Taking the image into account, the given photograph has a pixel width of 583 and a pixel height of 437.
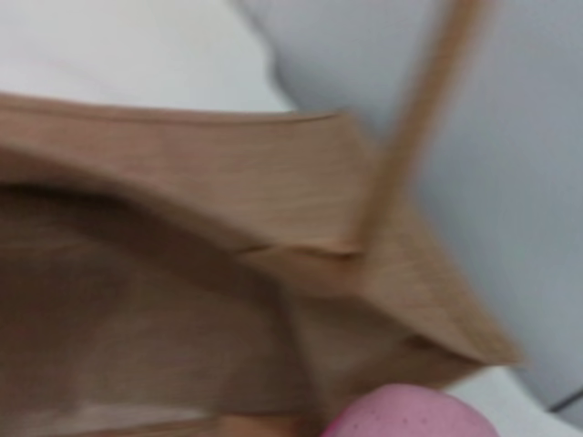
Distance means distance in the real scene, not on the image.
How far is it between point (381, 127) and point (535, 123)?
125 mm

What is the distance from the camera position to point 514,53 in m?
0.32

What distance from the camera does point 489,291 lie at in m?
0.38

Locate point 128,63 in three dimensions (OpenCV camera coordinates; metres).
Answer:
(-0.132, -0.122, 0.434)

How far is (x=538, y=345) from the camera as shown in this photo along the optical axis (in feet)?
1.18

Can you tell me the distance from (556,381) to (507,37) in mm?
217

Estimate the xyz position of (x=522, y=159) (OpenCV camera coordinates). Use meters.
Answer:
(0.134, -0.036, 0.332)

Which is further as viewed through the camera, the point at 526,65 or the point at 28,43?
the point at 28,43

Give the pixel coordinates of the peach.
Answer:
(409, 414)

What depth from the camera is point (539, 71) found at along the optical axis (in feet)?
1.01

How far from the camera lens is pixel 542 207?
1.083ft

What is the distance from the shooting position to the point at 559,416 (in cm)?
33.3

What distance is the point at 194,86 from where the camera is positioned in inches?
17.29

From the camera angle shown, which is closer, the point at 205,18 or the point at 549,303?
the point at 549,303

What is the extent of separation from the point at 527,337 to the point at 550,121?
0.469ft

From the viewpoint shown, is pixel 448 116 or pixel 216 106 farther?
pixel 216 106

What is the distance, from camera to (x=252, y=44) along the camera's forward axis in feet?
1.65

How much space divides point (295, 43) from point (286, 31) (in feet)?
0.05
